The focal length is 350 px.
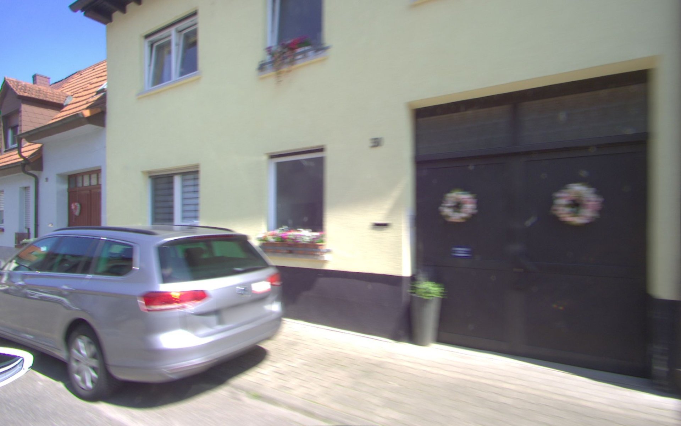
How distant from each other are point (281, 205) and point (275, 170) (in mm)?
667

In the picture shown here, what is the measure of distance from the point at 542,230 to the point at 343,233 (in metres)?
2.48

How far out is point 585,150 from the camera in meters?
3.69

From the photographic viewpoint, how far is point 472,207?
4.24 meters

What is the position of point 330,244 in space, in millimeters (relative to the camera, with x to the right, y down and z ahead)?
(-156, 355, 5080)

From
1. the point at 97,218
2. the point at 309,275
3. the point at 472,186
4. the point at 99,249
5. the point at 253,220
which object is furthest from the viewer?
the point at 97,218

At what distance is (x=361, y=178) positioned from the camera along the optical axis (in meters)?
4.82

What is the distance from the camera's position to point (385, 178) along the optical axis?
182 inches

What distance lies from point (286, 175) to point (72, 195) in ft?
24.9

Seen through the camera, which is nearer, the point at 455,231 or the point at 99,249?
the point at 99,249

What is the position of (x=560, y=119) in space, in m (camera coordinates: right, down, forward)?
(2.88, -1.26, 4.58)

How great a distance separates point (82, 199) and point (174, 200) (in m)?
4.50

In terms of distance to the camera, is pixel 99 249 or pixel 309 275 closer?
pixel 99 249

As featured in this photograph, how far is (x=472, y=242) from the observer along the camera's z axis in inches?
169

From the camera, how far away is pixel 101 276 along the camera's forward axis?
3147 millimetres

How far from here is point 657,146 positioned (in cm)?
338

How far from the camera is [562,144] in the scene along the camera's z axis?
3753 millimetres

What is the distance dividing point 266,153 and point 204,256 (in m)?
2.90

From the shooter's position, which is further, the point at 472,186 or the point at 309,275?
the point at 309,275

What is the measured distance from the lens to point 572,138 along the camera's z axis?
3784 mm

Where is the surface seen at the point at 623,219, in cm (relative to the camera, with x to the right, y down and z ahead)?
(287, 0, 353)

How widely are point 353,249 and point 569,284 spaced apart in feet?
8.43

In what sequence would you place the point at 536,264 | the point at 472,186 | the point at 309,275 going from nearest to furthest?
the point at 536,264
the point at 472,186
the point at 309,275
